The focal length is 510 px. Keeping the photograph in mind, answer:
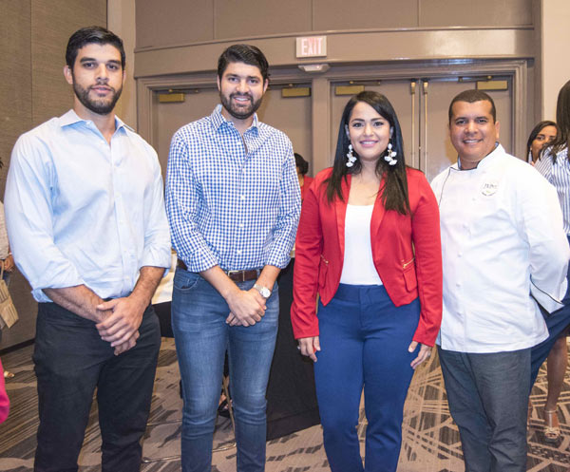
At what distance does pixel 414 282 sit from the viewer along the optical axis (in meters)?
1.86

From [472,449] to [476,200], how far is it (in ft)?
3.10

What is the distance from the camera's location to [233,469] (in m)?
2.54

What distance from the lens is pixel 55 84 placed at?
5219 mm

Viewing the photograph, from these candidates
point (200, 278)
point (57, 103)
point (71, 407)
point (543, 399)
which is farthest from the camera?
point (57, 103)

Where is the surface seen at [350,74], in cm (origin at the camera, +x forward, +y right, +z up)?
(595, 75, 187)

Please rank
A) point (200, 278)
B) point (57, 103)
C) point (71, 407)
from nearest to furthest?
point (71, 407), point (200, 278), point (57, 103)

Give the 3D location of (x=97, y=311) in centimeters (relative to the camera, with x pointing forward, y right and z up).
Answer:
(161, -59, -23)

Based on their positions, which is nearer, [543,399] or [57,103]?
[543,399]

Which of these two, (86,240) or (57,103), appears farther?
(57,103)

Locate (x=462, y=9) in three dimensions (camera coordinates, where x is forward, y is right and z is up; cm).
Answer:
(568, 195, 249)

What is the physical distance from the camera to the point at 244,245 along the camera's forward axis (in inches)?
76.9

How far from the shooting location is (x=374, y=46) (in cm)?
568

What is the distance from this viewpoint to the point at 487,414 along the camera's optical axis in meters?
1.86

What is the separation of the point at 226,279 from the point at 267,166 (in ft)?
1.56

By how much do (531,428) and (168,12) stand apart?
5.92 metres

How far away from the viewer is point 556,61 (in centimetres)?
525

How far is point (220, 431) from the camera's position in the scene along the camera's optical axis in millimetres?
2984

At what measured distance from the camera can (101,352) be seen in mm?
1663

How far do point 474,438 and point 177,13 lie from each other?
600cm

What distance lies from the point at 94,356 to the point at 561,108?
212 centimetres

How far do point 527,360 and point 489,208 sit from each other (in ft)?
1.89

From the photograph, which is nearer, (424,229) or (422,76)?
(424,229)
